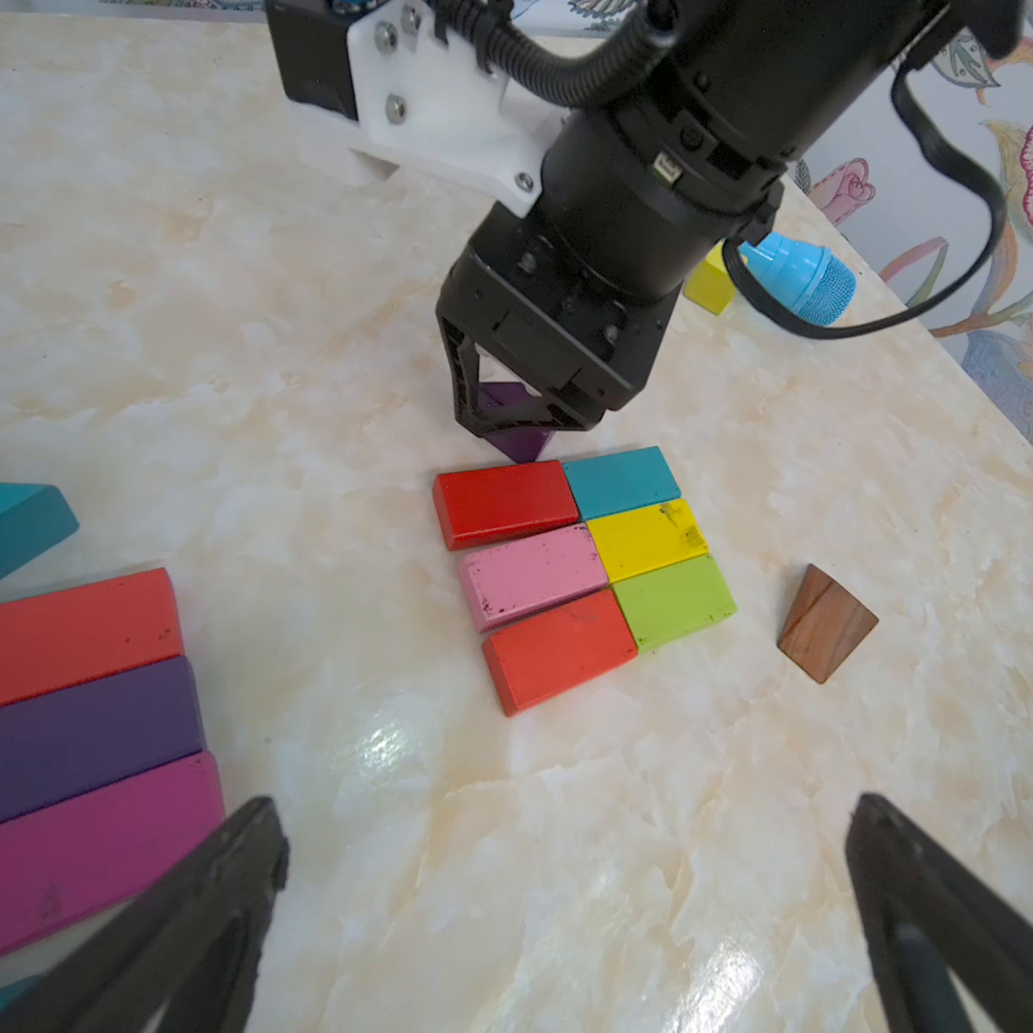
Set the gripper width for the yellow block seen at (643, 540): how wide is it? (Unit: cm)
2.8 cm
How far off is the yellow block seen at (643, 540) from whoever took this picture?
1. 18.1 cm
2. 27.4 cm
3. 11.9 cm
2
